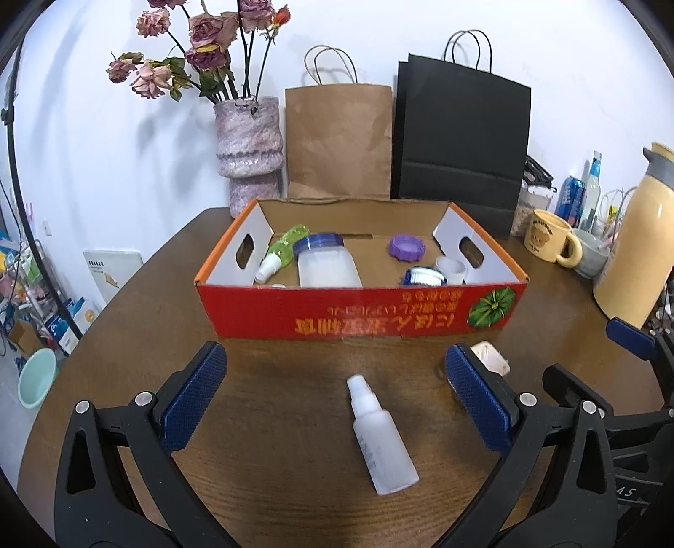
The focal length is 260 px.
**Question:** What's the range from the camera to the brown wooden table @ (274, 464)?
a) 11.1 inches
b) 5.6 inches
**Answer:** b) 5.6 inches

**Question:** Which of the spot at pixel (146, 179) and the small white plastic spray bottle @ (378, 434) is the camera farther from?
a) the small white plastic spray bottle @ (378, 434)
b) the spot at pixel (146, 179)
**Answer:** b) the spot at pixel (146, 179)

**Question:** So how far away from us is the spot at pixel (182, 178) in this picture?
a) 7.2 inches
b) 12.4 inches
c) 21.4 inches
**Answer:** c) 21.4 inches

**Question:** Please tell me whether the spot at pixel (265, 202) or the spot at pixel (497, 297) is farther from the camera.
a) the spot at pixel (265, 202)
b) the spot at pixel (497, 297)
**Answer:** a) the spot at pixel (265, 202)

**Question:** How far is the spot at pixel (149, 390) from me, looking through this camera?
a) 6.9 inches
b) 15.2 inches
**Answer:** a) 6.9 inches

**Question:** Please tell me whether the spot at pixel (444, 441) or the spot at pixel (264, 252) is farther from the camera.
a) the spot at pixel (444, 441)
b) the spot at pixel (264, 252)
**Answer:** b) the spot at pixel (264, 252)

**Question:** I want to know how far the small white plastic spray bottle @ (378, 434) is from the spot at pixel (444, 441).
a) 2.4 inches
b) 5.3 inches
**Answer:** a) 2.4 inches

